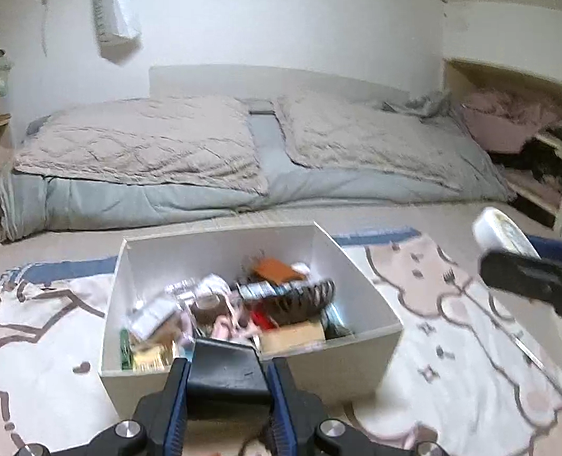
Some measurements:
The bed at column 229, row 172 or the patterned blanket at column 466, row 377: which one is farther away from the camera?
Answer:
That would be the bed.
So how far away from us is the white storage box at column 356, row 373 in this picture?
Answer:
322 mm, roughly.
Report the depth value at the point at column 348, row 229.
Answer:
831 mm.
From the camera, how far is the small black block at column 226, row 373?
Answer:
It's about 102 mm away.
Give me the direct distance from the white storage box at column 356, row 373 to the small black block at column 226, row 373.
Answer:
Around 265 mm, point to point.
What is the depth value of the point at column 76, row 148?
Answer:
About 709 mm.
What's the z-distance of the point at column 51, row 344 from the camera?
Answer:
Estimated at 359 mm.
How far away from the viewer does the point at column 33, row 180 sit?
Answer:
It's about 627 mm away.
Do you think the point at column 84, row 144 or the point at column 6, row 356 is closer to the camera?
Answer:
The point at column 6, row 356, by the look of it.
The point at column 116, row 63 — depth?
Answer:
Approximately 973 mm.
